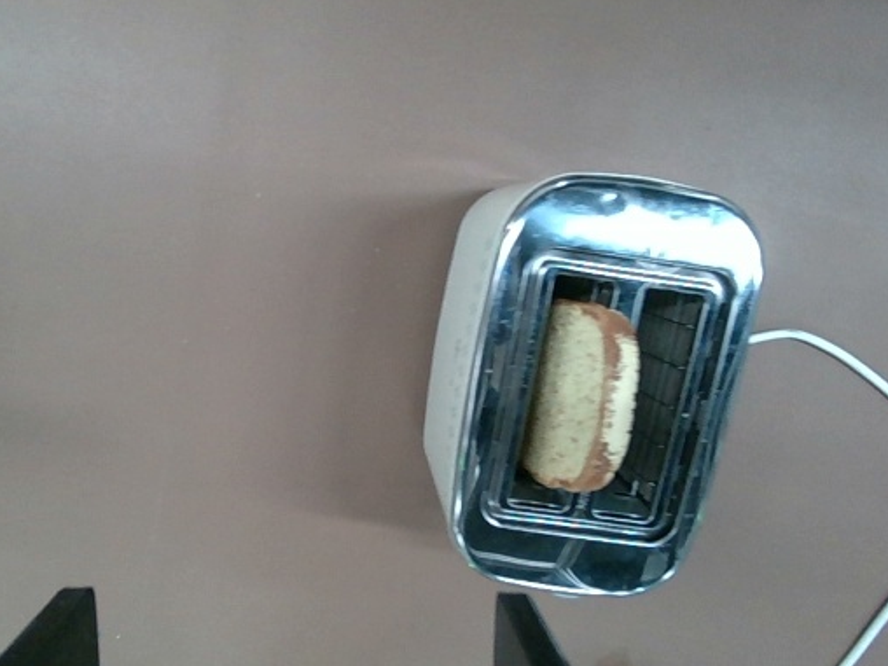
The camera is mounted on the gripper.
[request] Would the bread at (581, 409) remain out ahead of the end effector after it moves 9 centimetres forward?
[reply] yep
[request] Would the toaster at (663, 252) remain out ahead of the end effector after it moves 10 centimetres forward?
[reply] yep
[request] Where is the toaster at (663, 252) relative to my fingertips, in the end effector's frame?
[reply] 18.7 centimetres right, 9.5 centimetres up and 21.7 centimetres forward
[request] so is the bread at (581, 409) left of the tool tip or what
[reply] nope
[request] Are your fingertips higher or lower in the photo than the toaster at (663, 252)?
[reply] lower
